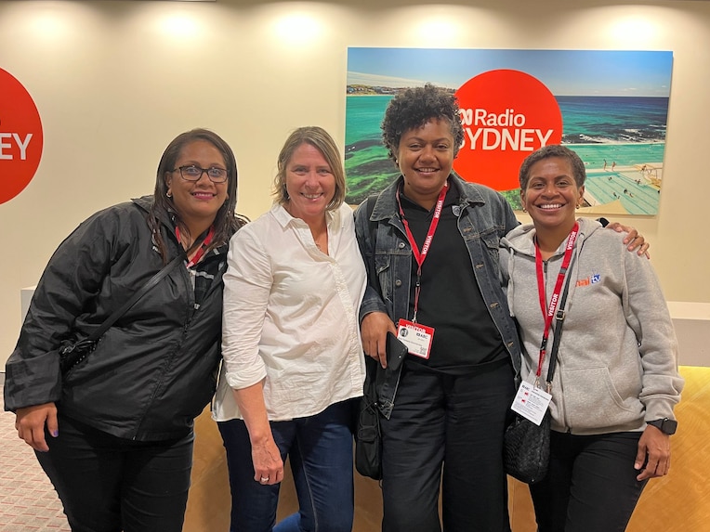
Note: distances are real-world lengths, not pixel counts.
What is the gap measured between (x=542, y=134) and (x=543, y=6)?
3.14 feet

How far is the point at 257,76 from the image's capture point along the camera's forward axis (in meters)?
4.13

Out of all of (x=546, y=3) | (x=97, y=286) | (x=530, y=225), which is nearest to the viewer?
(x=97, y=286)

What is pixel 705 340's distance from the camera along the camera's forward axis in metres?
2.10

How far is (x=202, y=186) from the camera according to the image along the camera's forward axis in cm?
162

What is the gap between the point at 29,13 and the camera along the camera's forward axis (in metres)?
4.25

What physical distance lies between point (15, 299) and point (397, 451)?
420 centimetres

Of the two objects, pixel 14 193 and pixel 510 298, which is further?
pixel 14 193

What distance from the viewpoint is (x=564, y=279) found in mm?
1615

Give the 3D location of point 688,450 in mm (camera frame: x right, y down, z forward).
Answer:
(1294, 719, 2038)

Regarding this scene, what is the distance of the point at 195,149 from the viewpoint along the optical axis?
5.40ft

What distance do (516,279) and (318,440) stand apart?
2.75 feet

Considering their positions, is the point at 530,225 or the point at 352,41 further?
the point at 352,41

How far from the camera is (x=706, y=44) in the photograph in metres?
3.92

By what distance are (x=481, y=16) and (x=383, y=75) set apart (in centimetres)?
87

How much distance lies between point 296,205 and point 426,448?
0.89 meters

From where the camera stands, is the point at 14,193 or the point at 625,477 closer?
the point at 625,477

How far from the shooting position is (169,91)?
4.20 m

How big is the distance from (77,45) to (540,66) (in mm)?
3703

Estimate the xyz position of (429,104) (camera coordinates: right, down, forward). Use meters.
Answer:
(0.25, -0.55, 1.77)

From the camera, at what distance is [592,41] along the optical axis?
3961 millimetres

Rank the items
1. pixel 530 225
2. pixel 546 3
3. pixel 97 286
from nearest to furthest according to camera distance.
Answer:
pixel 97 286 → pixel 530 225 → pixel 546 3

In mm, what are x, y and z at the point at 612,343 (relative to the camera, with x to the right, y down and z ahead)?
(767, 229, 1557)
